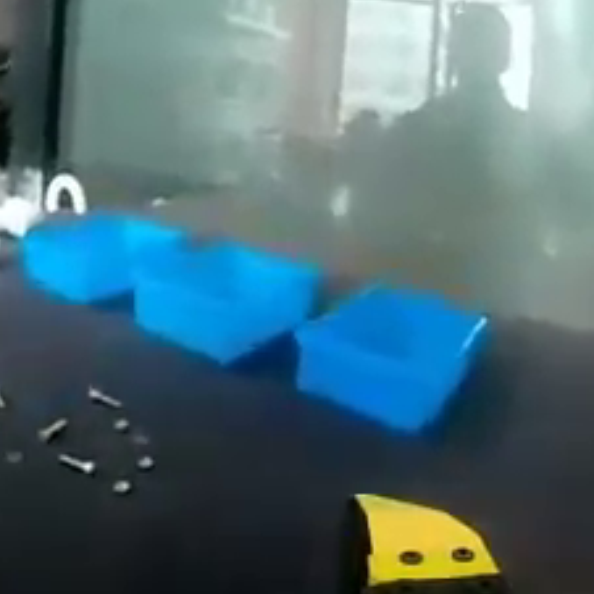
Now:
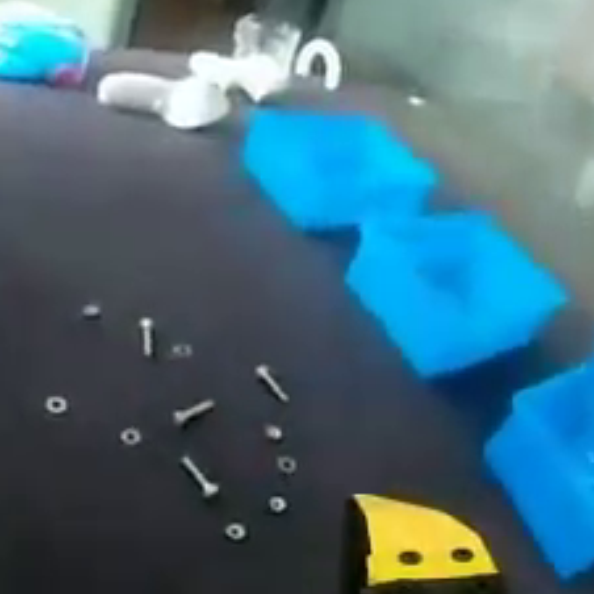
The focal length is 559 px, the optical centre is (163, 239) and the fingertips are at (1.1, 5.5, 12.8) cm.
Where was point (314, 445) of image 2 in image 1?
[156, 423]
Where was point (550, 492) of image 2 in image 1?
[370, 385]
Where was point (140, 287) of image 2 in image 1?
out of view
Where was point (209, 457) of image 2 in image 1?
[79, 450]
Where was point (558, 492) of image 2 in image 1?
[377, 382]
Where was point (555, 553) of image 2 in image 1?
[395, 420]
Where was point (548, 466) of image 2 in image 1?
[357, 368]
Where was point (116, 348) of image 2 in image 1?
out of view
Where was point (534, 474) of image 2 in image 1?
[349, 378]
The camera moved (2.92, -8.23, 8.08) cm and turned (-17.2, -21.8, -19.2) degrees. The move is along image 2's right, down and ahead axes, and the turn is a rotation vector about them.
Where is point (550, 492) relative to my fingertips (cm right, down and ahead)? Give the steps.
Same point in image 1: (370, 385)
Lens distortion: too large to triangulate
Depth by eye ≈ 23.6 cm
Right of the camera ≈ 22.0 cm
Down from the camera ≈ 14.4 cm
From the fingertips = (right, down, depth) - fingertips = (22.0, 14.4, 23.6) - (1.1, 5.5, 12.8) = (20.9, 8.9, 10.8) cm
Between the fingers? no
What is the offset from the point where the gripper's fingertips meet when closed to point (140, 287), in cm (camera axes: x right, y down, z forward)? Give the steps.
Same point in image 1: out of view, so can't triangulate
Depth by eye ≈ 35.6 cm
Right of the camera = (x - centre x) * depth / focal length = (140 - 163) * 35.6 / 559 = -1.5 cm
Down from the camera = (y - centre y) * depth / focal length = (287 - 239) * 35.6 / 559 = 3.1 cm
From the fingertips = (right, down, depth) - fingertips = (-1.5, 3.1, 35.6) - (1.1, 5.5, 12.8) = (-2.6, -2.4, 22.8) cm
Between the fingers? no
